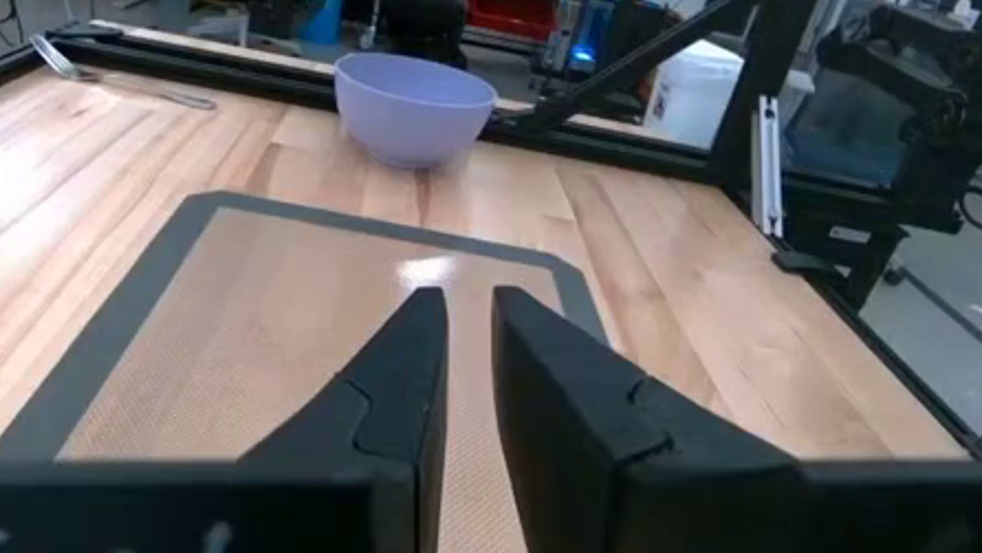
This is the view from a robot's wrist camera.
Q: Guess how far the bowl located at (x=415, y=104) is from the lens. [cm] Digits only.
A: 59.9
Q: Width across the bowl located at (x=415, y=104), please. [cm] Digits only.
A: 12.8
